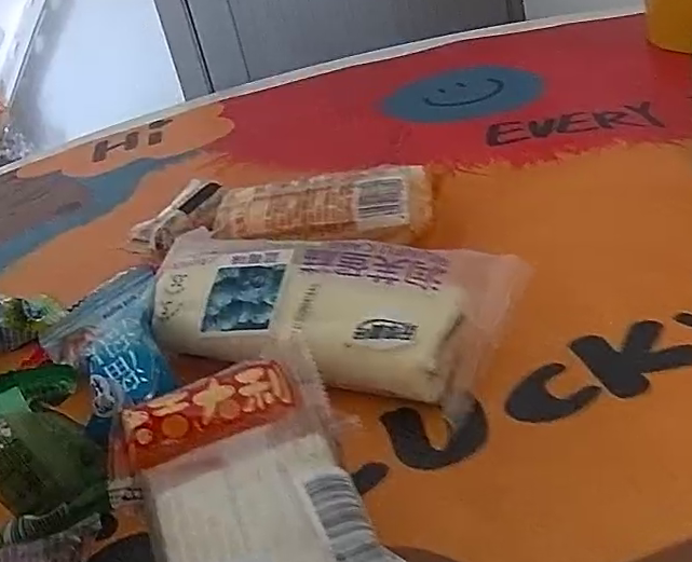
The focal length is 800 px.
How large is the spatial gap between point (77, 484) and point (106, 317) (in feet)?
0.20

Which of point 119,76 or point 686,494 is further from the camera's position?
point 119,76

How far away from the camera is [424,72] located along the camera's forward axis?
1.644 ft

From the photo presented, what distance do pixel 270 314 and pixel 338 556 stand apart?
0.11 metres

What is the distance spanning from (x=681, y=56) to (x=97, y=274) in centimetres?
36.2

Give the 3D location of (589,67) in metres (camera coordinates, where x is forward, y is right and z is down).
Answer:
(0.461, 0.146, -0.132)

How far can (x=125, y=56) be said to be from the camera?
72.38 inches

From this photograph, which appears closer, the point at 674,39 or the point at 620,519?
the point at 620,519

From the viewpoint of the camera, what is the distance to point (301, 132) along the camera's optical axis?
17.92 inches

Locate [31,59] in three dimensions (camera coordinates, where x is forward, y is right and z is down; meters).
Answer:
(1.794, -0.746, -0.554)

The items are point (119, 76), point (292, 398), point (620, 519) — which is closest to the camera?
point (620, 519)

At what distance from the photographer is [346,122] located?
1.487 feet

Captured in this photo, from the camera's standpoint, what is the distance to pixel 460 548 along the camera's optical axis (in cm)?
18.8

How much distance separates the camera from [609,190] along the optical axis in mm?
326

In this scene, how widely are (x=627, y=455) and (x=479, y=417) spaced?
0.148ft

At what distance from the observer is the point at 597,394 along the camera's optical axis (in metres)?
0.23

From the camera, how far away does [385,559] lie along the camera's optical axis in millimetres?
158

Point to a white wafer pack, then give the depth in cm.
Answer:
(254,523), 17.1 cm
